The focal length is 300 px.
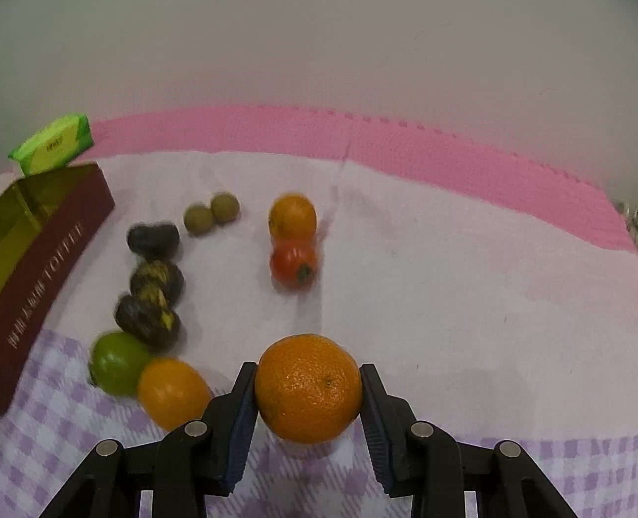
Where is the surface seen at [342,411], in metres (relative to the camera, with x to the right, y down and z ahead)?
(0.009, 0.052, 0.095)

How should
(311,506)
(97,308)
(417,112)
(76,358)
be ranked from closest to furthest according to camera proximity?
(311,506)
(76,358)
(97,308)
(417,112)

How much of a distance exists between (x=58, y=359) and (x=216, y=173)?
0.736 feet

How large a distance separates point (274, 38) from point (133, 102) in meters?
0.278

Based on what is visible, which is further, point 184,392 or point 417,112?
point 417,112

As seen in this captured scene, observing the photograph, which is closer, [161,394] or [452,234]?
[161,394]

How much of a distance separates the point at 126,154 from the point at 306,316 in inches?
13.47

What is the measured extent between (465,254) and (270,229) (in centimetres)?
15.6

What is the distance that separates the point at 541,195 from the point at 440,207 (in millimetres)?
190

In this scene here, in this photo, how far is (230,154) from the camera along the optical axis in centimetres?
31.9

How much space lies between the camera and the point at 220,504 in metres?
0.104

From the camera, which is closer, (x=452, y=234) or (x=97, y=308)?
(x=97, y=308)

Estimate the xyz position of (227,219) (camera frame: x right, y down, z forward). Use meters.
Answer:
(-0.072, -0.032, 0.232)

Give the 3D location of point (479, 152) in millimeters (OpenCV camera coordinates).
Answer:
(223, -153, 367)

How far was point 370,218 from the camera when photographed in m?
0.245

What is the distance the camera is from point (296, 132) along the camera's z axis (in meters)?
0.359

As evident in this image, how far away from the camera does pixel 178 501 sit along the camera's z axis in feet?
0.148

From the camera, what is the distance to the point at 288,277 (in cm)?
18.3

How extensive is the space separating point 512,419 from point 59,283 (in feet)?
1.124

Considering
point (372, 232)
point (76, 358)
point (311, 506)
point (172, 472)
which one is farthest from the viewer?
point (372, 232)

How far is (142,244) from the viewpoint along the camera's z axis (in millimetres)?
185

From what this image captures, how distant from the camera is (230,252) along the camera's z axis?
217 mm

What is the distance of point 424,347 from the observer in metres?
0.173
